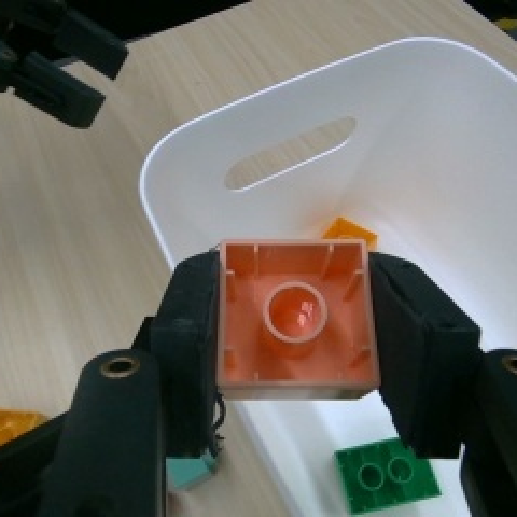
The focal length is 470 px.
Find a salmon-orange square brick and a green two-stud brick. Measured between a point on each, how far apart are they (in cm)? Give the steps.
Salmon-orange square brick: pixel (294, 317), depth ~ 10.5 cm
Green two-stud brick: pixel (386, 472), depth ~ 24.6 cm
Offset in the image plane ~ 11.8 cm
Depth offset = 24.6 - 10.5 = 14.1 cm
Total distance = sqrt(offset in the image plane**2 + depth offset**2) = sqrt(11.8**2 + 14.1**2) = 18.4 cm
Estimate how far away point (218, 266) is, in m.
0.101
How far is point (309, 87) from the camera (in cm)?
22.6
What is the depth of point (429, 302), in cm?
8.0
